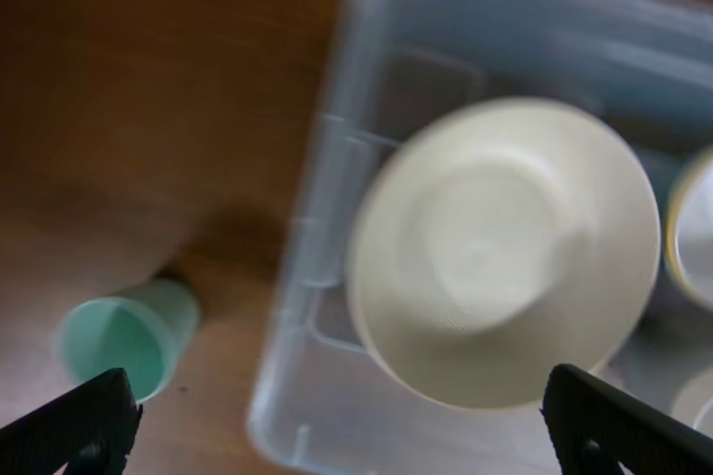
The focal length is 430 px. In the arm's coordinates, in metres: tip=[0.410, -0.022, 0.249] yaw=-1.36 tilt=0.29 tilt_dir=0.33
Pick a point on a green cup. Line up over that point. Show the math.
Green cup: pixel (127, 330)
Going straight down, the gripper lands at: (354, 247)
Gap right in the image ≈ -0.169 m
Gap up in the image ≈ -0.072 m
Image right, in the arm's axes = (cos(yaw), sin(yaw)) = (cos(-1.36), sin(-1.36)) = (0.209, -0.978)
Image up, in the arm's axes = (-sin(yaw), cos(yaw)) = (0.978, 0.209)
Move = gap right * image right + gap up * image up = -0.169 * (0.209, -0.978) + (-0.072) * (0.978, 0.209) = (-0.106, 0.150) m
Goal = tip + move = (0.410, -0.022) + (-0.106, 0.150) = (0.304, 0.128) m
Distance to move = sqrt((-0.106)^2 + 0.150^2) = 0.184 m
Lined up to begin with (within 0.02 m)? 0.184 >= 0.02, so no
